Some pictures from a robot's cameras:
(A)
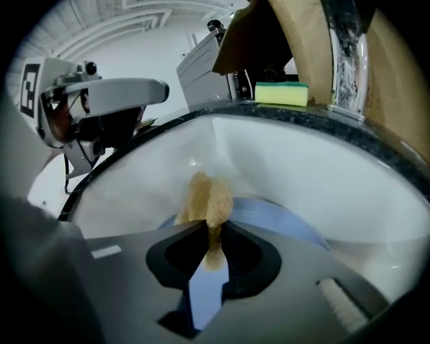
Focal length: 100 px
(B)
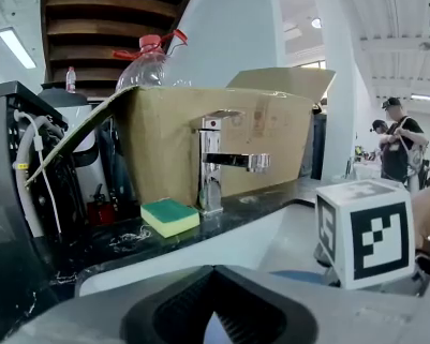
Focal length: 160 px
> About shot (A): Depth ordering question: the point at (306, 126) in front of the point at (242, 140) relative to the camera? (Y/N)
Y
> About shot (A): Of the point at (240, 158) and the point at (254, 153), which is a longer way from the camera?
I'd go with the point at (240, 158).
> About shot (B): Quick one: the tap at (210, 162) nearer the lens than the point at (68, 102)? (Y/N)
Y
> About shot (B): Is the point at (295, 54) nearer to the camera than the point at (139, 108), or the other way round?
The point at (139, 108) is the nearer one.
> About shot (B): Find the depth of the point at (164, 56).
Depth: 0.398 m.
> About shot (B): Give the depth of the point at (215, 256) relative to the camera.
About 0.243 m.
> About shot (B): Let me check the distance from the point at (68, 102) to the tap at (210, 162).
Somewhere around 1.105 m.
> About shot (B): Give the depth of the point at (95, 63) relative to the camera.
The camera is 1.306 m from the point at (95, 63).
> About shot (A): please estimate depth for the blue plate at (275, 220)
Roughly 0.132 m from the viewpoint.
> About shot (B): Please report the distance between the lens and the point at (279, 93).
That's 0.384 m.
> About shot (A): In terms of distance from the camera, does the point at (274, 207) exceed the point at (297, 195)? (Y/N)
Y
